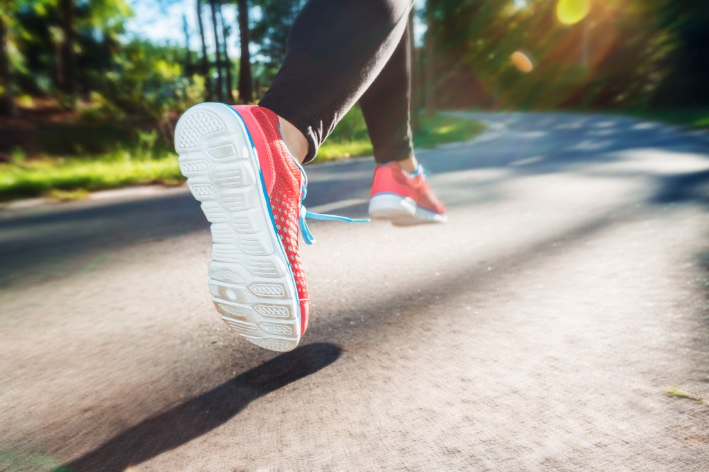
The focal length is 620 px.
### Compute the depth of the white rubber outsole @ (239,227) in camera coordinates.
A: 35.9 inches
B: 25.0 inches
C: 17.5 inches
B

### If I'm looking through this camera, how far away is the coral mesh upper @ (280,188)?
A: 61.1 inches
B: 25.3 inches
C: 39.3 inches
D: 94.9 inches
B

### Would point (90,381) be more than 18 inches from the camera in this shot?
A: Yes
B: No
A

